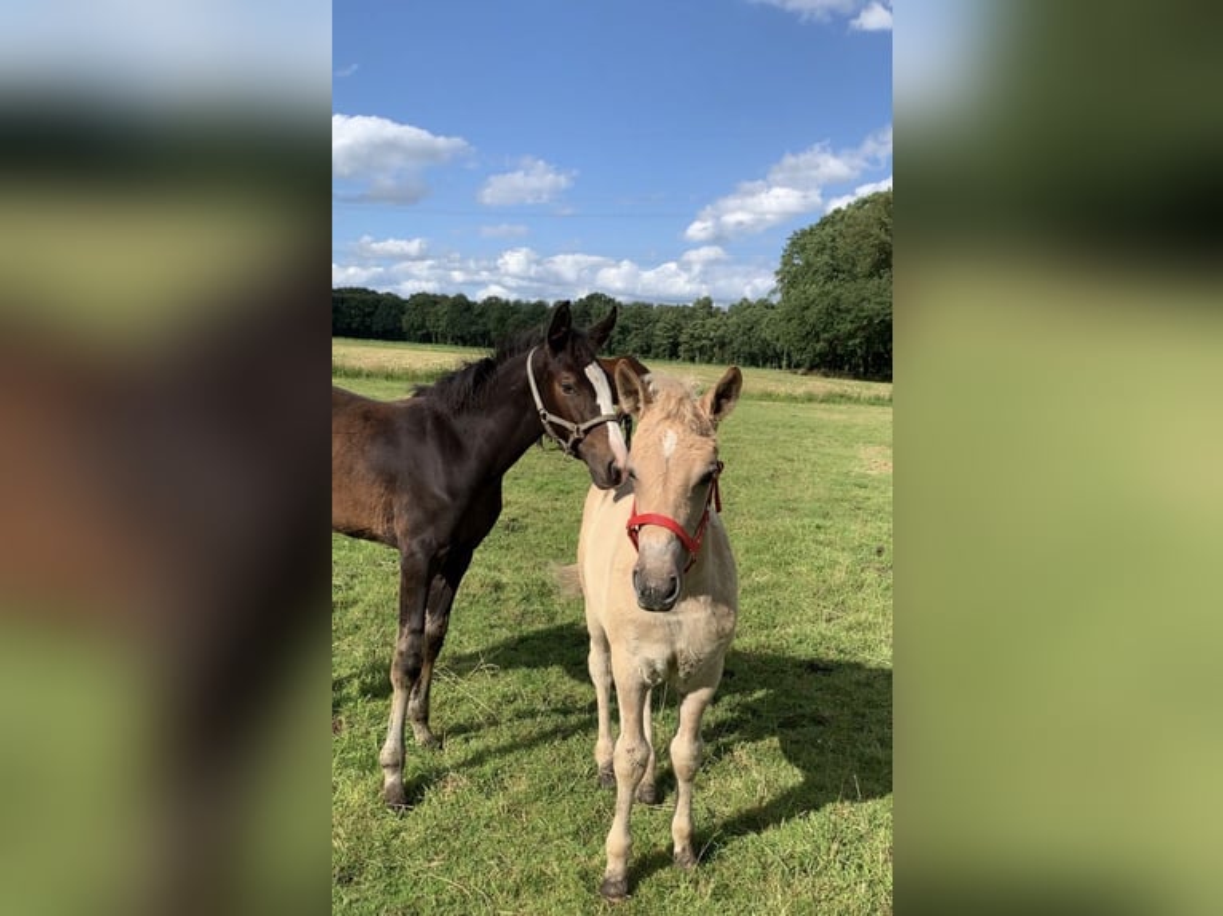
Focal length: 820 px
wondering how long the dark brown horse at pixel (460,485) is
I need it in feet. 4.8
